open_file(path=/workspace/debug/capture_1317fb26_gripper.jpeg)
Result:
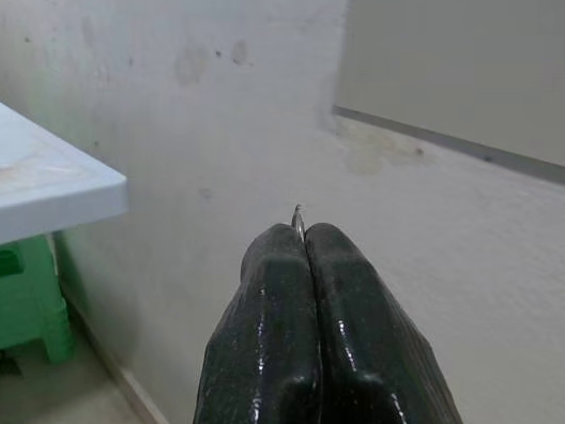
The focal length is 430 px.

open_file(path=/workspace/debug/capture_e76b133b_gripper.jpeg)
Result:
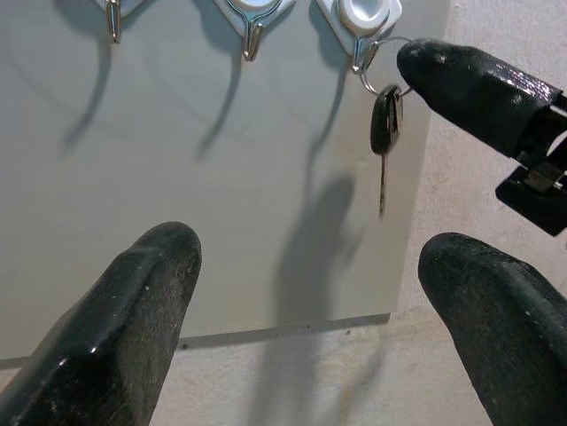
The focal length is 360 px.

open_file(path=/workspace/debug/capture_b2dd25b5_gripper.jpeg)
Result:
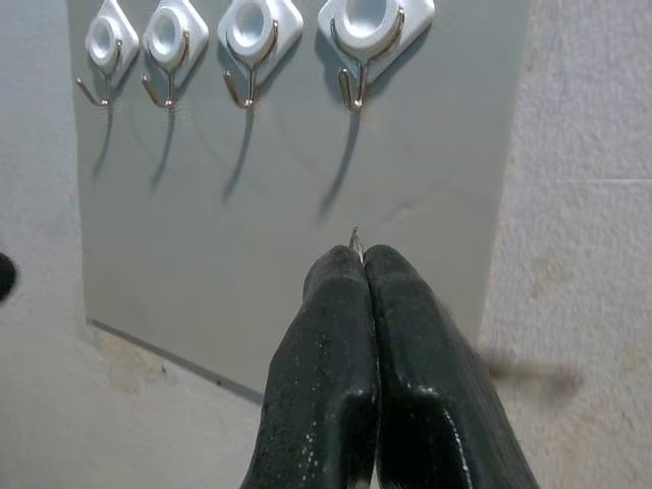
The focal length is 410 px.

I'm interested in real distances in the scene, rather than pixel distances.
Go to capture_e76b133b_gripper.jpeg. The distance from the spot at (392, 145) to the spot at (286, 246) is 90 millimetres.
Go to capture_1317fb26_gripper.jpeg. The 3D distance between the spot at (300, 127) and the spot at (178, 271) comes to 393 millimetres.
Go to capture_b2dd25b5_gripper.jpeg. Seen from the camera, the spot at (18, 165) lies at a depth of 364 millimetres.
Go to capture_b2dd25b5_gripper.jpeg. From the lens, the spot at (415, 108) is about 178 millimetres away.
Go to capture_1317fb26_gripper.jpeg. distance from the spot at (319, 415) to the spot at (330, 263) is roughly 25 millimetres
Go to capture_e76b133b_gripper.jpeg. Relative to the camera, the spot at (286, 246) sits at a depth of 233 millimetres.
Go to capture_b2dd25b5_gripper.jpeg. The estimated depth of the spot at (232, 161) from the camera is 234 millimetres.
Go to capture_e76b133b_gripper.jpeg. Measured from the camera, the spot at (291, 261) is 237 millimetres away.
